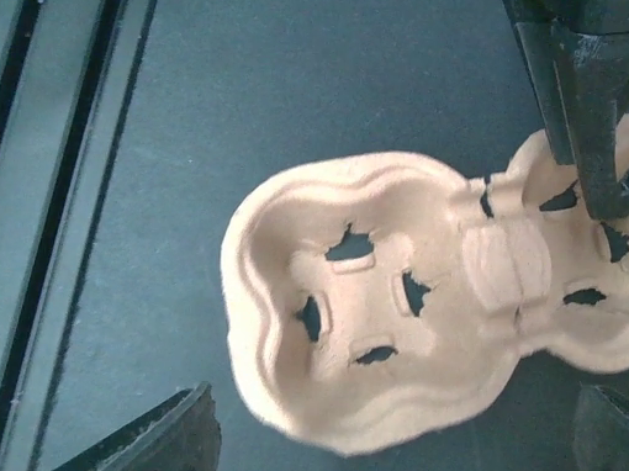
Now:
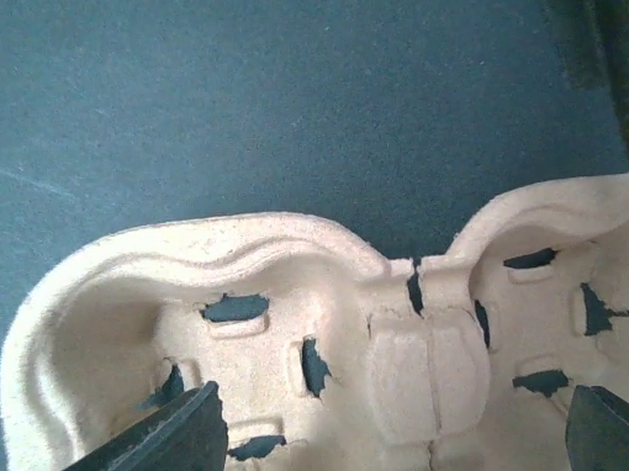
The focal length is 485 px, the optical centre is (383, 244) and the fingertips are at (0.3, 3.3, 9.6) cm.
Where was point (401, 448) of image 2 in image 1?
[495, 317]
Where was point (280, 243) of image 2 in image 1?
[395, 171]
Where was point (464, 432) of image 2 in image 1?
[540, 299]
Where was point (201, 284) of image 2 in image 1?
[344, 203]
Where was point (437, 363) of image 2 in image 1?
[514, 245]
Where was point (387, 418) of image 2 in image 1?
[484, 287]
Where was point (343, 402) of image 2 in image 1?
[442, 304]
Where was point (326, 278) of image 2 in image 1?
[421, 207]
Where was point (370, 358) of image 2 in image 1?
[464, 247]
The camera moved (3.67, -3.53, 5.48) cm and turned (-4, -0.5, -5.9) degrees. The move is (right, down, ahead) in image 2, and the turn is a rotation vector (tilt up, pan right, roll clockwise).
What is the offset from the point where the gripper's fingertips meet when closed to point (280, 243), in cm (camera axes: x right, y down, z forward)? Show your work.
Match in image 1: (395, 171)
Lens distortion: small
Without the rotation = (395, 171) rotated by (4, 0.5, 5.9) degrees = (409, 138)
Shift in x = 409 − 280 = 129 px
Pixels from centre = 409 − 383 = 26 px
Depth = (focal length × move right − pixels from centre × move ahead) / shift = (485 × 3.67 − 26 × 5.48) / 129 = (1779.95 − 142.48) / 129 = 1637.47 / 129 = 12.7 cm
Right of the camera = (x − centre x) × depth / focal length = (280 − 383) × 12.7 / 485 = -2.7 cm
Down from the camera = (y − centre y) × depth / focal length = (243 − 244) × 12.7 / 485 = 0.0 cm
From the fingertips = (right, down, depth) − fingertips = (-2.7, 0.0, 12.7) − (0.3, 3.3, 9.6) = (-3.0, -3.3, 3.1) cm
Between the fingers? no
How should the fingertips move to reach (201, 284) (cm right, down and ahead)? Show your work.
Match in image 1: (344, 203)
Lens distortion: small
Without the rotation = (344, 203) rotated by (4, 0.5, 5.9) degrees = (354, 165)
Shift in x = 354 − 201 = 153 px
Pixels from centre = 354 − 383 = -29 px
Depth = (focal length × move right − pixels from centre × move ahead) / shift = (485 × 3.67 − (-29) × 5.48) / 153 = (1779.95 − (-158.92)) / 153 = 1938.87 / 153 = 12.7 cm
Right of the camera = (x − centre x) × depth / focal length = (201 − 383) × 12.7 / 485 = -4.8 cm
Down from the camera = (y − centre y) × depth / focal length = (284 − 244) × 12.7 / 485 = 1.0 cm
From the fingertips = (right, down, depth) − fingertips = (-4.8, 1.0, 12.7) − (0.3, 3.3, 9.6) = (-5.1, -2.3, 3.1) cm
Between the fingers? no
